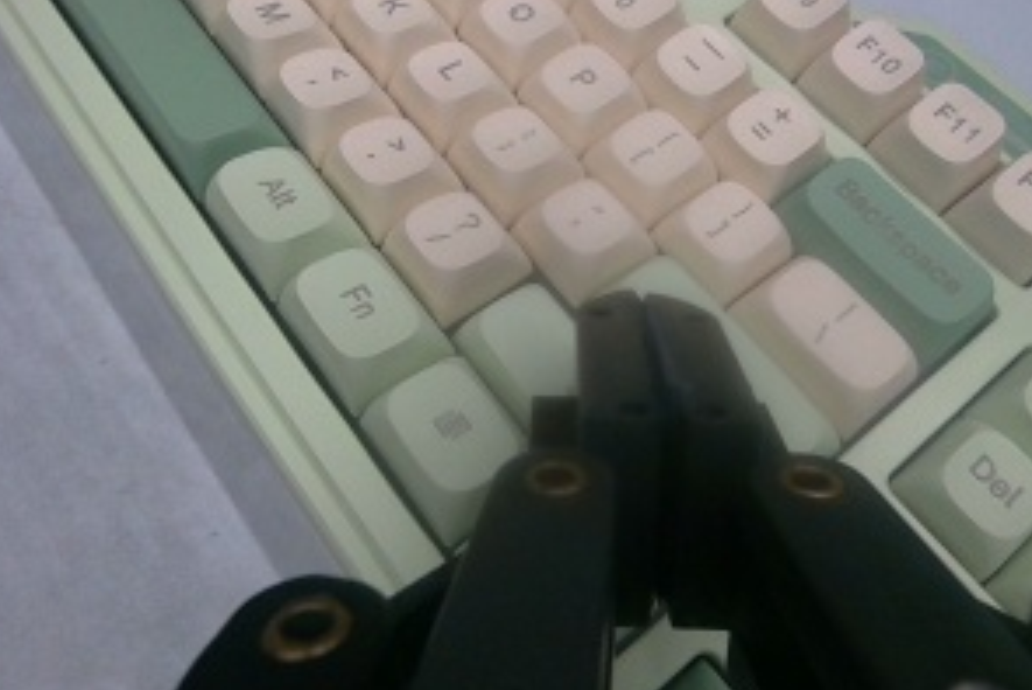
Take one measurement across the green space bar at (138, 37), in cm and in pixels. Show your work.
Real size ≈ 1.8 cm
Edge pixels: (99, 65), (185, 5)
Size in pixels = √((185 − 99)² + (65 − 5)²) = 105 px
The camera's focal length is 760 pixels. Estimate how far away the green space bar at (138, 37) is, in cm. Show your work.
Depth = focal length × real size / size in pixels = 760 × 1.8 / 105 = 13.0 cm
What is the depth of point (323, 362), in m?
0.111
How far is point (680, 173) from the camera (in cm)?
12.8
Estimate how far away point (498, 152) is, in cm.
12.6
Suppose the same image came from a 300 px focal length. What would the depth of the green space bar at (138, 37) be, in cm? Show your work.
Depth = focal length × real size / size in pixels = 300 × 1.8 / 105 = 5.1 cm
